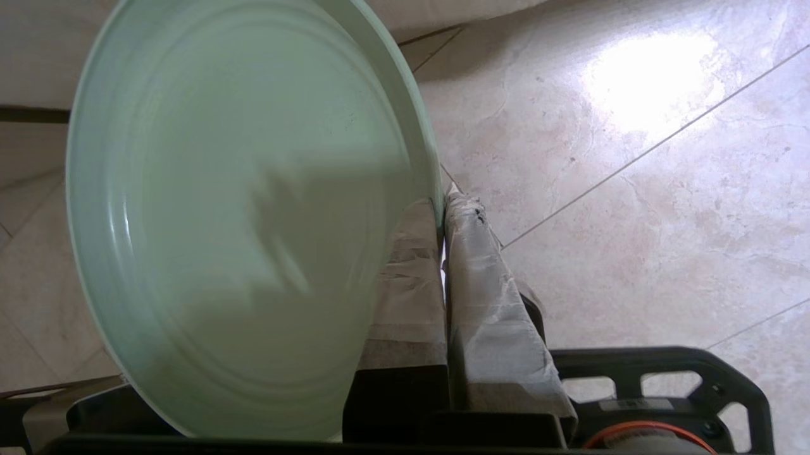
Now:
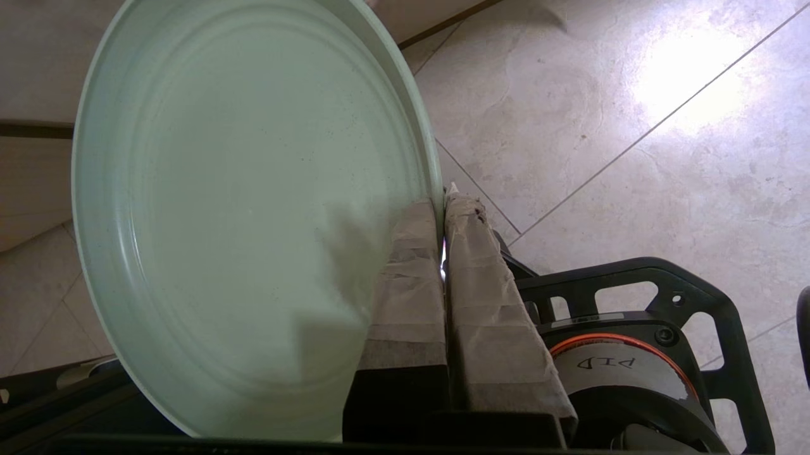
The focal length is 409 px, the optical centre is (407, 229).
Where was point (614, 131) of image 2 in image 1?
[602, 157]
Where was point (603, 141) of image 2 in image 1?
[590, 165]
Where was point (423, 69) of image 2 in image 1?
[419, 71]
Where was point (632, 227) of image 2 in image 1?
[607, 248]
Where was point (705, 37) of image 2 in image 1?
[693, 78]
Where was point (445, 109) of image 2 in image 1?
[438, 115]
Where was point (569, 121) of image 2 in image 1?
[560, 142]
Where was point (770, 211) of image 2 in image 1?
[726, 244]
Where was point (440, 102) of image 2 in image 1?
[434, 107]
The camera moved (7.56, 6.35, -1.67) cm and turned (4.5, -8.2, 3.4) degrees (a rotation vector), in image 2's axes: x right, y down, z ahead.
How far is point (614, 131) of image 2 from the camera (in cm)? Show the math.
Same point in image 1: (602, 157)
Lens distortion: small
With the camera's turn undone = (602, 157) rotated by (-4.5, 8.2, -3.4) degrees = (672, 171)
Shift in x = 672 - 614 = 58 px
Pixels from centre = 672 - 407 = 265 px
Depth = (focal length · move right - pixels from centre · move ahead) / shift = (409 · 7.56 - 265 · (-1.67)) / 58 = (3092.04 - (-442.55)) / 58 = 3534.59 / 58 = 60.9 cm
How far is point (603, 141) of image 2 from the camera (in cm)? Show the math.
Same point in image 1: (590, 165)
Lens distortion: small
With the camera's turn undone = (590, 165) rotated by (-4.5, 8.2, -3.4) degrees = (660, 181)
Shift in x = 660 - 603 = 57 px
Pixels from centre = 660 - 407 = 253 px
Depth = (focal length · move right - pixels from centre · move ahead) / shift = (409 · 7.56 - 253 · (-1.67)) / 57 = (3092.04 - (-422.51)) / 57 = 3514.55 / 57 = 61.7 cm
